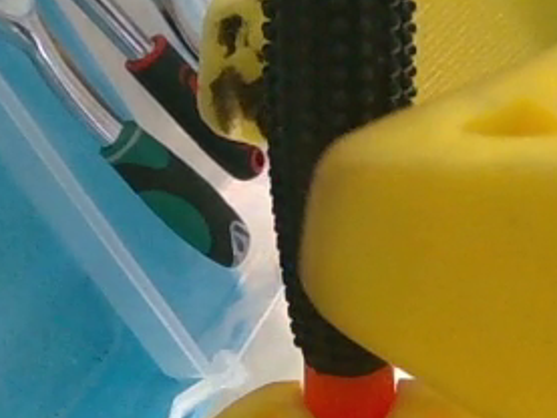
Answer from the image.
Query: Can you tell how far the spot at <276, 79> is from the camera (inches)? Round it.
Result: Approximately 3 inches
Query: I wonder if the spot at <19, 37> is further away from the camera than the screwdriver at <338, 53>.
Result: Yes
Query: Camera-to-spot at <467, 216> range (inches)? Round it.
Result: Approximately 2 inches
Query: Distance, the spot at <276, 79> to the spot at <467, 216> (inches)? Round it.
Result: Approximately 1 inch
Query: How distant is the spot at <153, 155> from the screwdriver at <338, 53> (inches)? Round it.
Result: Approximately 8 inches
